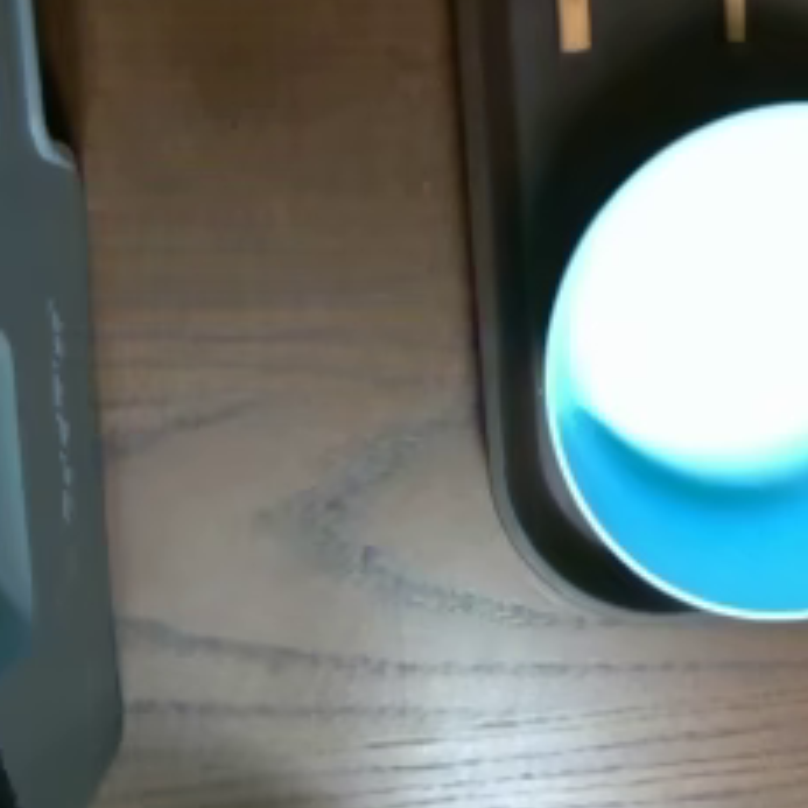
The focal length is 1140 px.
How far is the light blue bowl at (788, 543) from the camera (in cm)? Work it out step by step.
Physical size ≈ 11.8 cm
Opposite edges: (794, 106), (794, 617)
Apparent size = 617 - 106 = 511 px
Depth = focal length * physical size / apparent size = 1140 * 11.8 / 511 = 26.3 cm
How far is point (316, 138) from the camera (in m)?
0.281
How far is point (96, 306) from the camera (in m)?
0.280
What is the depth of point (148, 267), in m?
0.281
